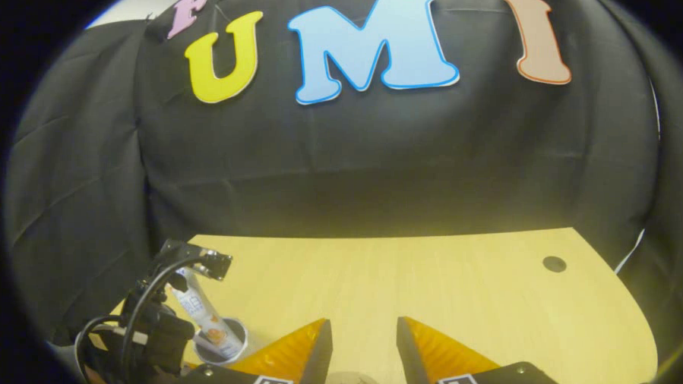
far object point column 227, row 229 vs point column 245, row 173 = point column 227, row 229
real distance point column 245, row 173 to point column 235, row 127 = 14.9 centimeters
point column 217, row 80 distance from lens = 57.4 centimeters
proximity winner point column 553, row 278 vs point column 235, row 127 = point column 553, row 278
